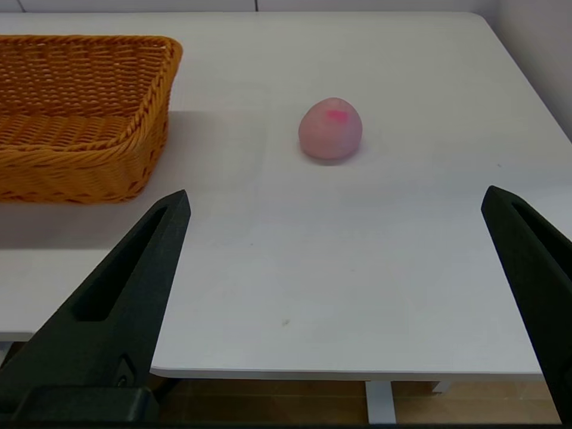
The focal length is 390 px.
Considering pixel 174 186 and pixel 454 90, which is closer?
pixel 174 186

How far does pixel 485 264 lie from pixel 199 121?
1.059 feet

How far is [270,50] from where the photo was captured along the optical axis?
1.811 feet

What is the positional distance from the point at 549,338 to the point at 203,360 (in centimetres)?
21.4

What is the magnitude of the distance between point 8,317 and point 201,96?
306 mm

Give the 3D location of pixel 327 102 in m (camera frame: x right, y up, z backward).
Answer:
(0.040, 0.106, -0.366)

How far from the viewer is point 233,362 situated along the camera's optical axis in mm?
252

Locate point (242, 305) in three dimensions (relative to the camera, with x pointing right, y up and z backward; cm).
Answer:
(-3.2, -6.6, -28.0)

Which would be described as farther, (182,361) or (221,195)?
(221,195)

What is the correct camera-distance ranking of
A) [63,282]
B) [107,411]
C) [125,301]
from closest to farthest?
1. [107,411]
2. [125,301]
3. [63,282]

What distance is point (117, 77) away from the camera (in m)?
0.410

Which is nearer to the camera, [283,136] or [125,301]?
[125,301]

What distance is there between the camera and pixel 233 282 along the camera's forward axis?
0.961 ft

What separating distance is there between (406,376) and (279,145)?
252mm

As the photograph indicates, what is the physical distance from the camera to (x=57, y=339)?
0.237ft

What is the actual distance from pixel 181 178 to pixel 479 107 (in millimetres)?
346

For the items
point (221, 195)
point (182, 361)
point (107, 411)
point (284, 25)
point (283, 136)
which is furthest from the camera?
point (284, 25)

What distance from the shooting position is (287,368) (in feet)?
0.814

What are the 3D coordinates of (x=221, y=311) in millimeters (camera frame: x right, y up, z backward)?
(-46, -70, -277)

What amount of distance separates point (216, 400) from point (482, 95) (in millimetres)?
813

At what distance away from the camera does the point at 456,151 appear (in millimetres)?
388

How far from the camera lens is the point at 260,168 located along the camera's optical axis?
1.245 feet

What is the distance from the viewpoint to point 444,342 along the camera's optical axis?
0.255 metres
